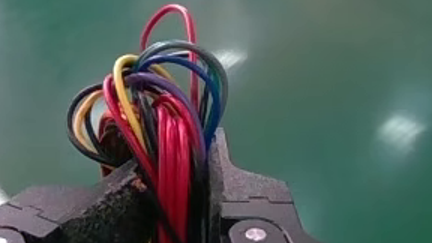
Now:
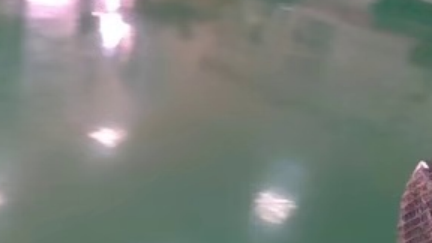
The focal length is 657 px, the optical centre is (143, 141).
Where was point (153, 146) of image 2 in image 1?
[274, 72]
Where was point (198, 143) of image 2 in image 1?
[321, 68]
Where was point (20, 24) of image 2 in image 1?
out of view
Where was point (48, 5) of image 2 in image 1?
out of view
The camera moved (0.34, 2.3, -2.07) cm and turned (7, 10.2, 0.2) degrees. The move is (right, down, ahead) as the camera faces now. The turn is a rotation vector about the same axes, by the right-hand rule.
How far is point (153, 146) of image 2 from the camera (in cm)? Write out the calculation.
Match in image 1: (274, 72)
Lens distortion: small
Without the rotation = (274, 72) rotated by (-7, -10.2, -0.2) degrees = (155, 153)
Shift in y = 153 - 146 = 7 px, too small to triangulate
Depth by eye ≈ 231.0 cm
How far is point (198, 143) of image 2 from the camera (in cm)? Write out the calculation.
Match in image 1: (321, 68)
Lens distortion: small
Without the rotation = (321, 68) rotated by (-7, -10.2, -0.2) degrees = (199, 149)
Shift in y = 149 - 143 = 6 px, too small to triangulate
Depth by eye ≈ 236.3 cm
